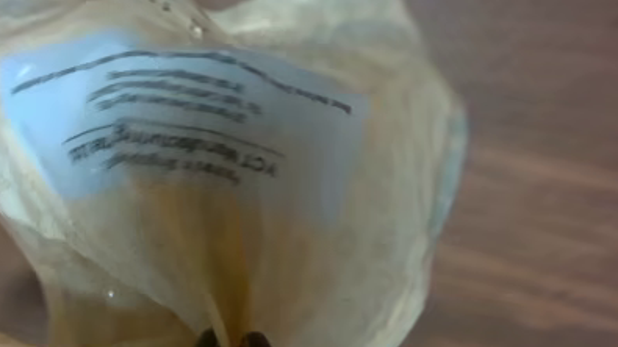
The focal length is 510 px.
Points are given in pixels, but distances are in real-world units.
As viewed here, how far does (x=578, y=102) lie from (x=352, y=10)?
8.0 centimetres

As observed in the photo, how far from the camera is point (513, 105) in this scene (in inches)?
7.01

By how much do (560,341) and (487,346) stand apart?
0.024 m

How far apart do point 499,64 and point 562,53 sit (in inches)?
0.79

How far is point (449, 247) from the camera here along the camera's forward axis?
0.180 m

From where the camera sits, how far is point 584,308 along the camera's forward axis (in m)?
0.185

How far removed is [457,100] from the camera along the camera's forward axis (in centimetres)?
17.6

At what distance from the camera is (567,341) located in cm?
18.5

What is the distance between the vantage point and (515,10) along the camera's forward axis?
0.176 m

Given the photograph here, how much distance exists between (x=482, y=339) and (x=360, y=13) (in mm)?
118

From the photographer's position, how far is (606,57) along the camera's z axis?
0.180 meters

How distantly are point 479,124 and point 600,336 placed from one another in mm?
83

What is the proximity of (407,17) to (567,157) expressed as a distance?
7.0cm

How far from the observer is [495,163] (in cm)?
17.9

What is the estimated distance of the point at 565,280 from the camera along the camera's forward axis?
184 millimetres

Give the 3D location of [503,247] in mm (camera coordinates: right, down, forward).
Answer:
(64, 25, 181)

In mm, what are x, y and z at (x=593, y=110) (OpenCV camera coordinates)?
(92, -21, 180)

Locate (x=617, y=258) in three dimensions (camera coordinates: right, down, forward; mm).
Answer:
(101, 28, 185)
